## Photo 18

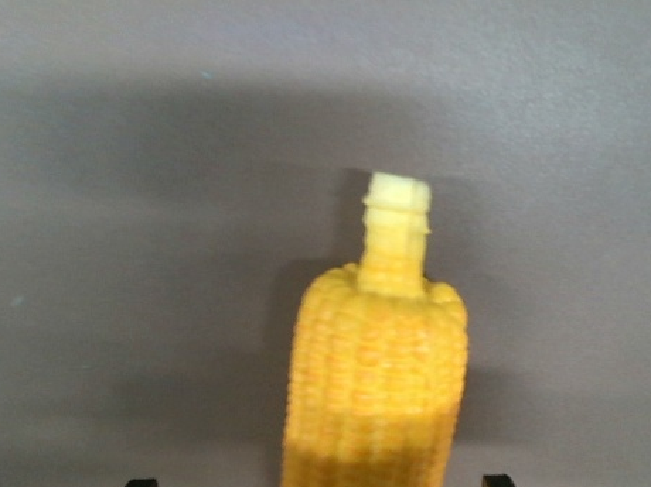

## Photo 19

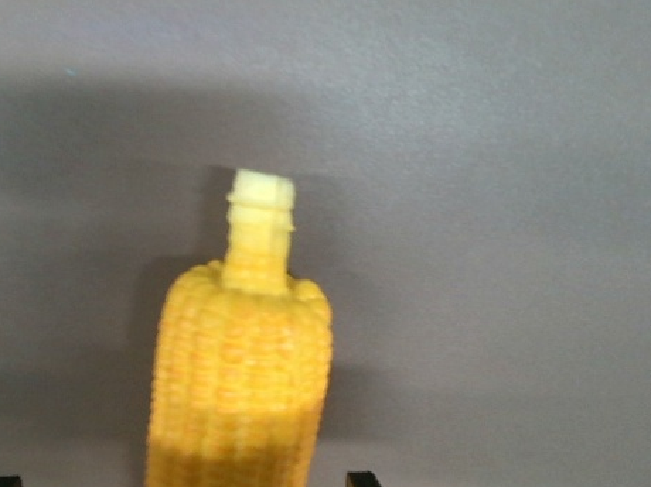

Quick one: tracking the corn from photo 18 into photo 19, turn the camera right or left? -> left
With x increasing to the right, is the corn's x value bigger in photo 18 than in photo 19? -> yes
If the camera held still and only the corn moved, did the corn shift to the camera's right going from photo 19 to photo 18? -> yes
